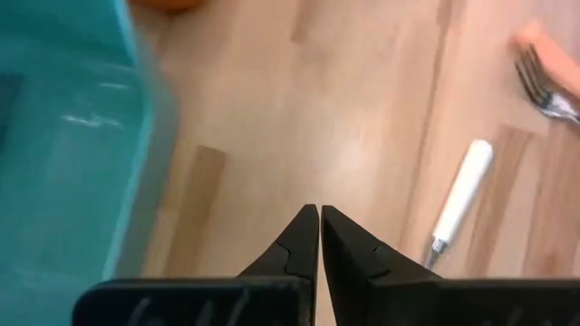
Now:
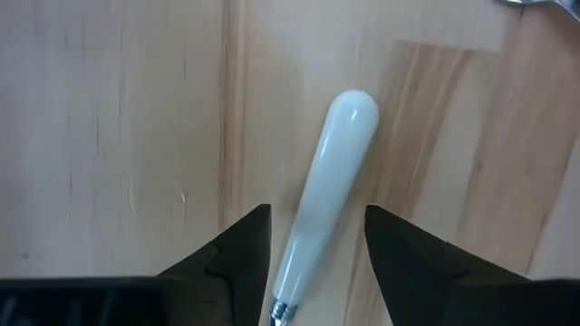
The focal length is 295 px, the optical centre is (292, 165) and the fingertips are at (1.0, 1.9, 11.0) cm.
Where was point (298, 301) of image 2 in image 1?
[451, 240]
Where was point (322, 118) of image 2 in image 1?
[465, 150]
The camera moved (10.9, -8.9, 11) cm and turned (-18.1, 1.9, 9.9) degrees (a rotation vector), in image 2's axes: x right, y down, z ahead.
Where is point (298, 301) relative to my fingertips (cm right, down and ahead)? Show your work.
Same point in image 1: (451, 240)
Lens distortion: small
Without the rotation = (451, 240) rotated by (18.1, -1.9, -9.9) degrees = (439, 119)
Parallax in y = 119 - 301 = -182 px
Pixels from centre = 119 - 165 = -46 px
Depth = (focal length * move down - pixels from centre * move ahead) / parallax = (295 * (-8.9) - (-46) * 11) / (-182) = (-2625.5 - (-506)) / (-182) = -2119.5 / (-182) = 11.6 cm
Right of the camera = (x - centre x) * depth / focal length = (298 - 292) * 11.6 / 295 = 0.2 cm
Down from the camera = (y - centre y) * depth / focal length = (301 - 165) * 11.6 / 295 = 5.3 cm
From the fingertips = (right, down, depth) - fingertips = (0.2, 5.3, 11.6) - (1.0, 1.9, 11.0) = (-0.8, 3.4, 0.6) cm
Between the fingers? no
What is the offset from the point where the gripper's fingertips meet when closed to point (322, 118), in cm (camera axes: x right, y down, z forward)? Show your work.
Same point in image 1: (465, 150)
Lens distortion: small
Without the rotation = (465, 150) rotated by (18.1, -1.9, -9.9) degrees = (452, 22)
Parallax in x = 452 - 322 = 130 px
Pixels from centre = 452 - 292 = 160 px
Depth = (focal length * move right - pixels from centre * move ahead) / parallax = (295 * 10.9 - 160 * 11) / 130 = (3215.5 - 1760) / 130 = 1455.5 / 130 = 11.2 cm
Right of the camera = (x - centre x) * depth / focal length = (322 - 292) * 11.2 / 295 = 1.1 cm
Down from the camera = (y - centre y) * depth / focal length = (118 - 165) * 11.2 / 295 = -1.8 cm
From the fingertips = (right, down, depth) - fingertips = (1.1, -1.8, 11.2) - (1.0, 1.9, 11.0) = (0.1, -3.7, 0.2) cm
Between the fingers? no
